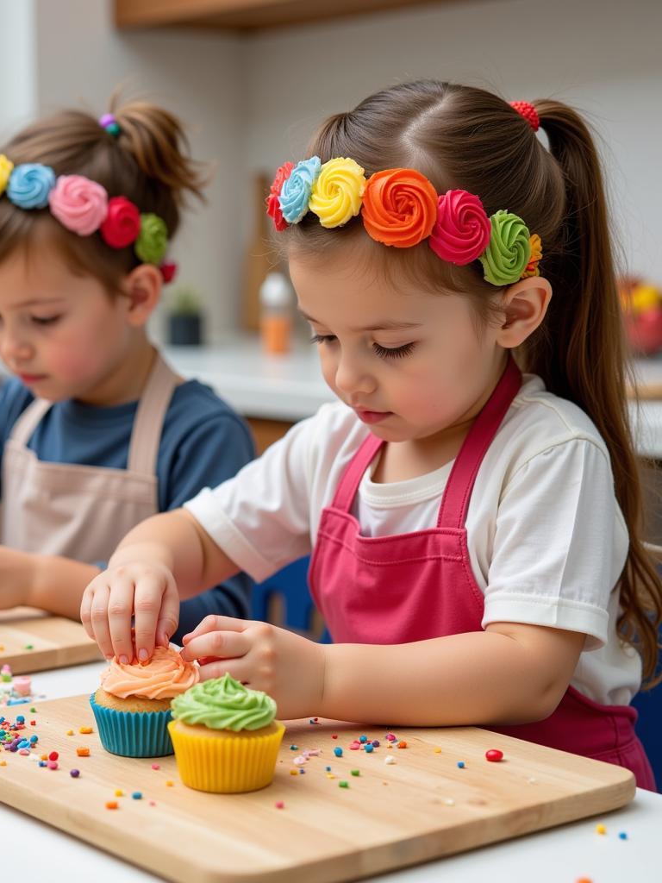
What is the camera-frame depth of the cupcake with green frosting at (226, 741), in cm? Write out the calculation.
Edges: (226, 674), (226, 794)
Real size across the line of sight ≈ 7.9 cm
Size in the image = 794 − 674 = 120 px
Focal length ≈ 1290 px
Distance = focal length × real size ÷ size in the image = 1290 × 7.9 ÷ 120 = 84.9 cm
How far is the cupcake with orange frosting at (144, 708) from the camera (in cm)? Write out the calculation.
Edges: (159, 647), (159, 757)
Real size across the line of sight ≈ 8.0 cm
Size in the image = 757 − 647 = 110 px
Distance = focal length × real size ÷ size in the image = 1290 × 8.0 ÷ 110 = 93.8 cm
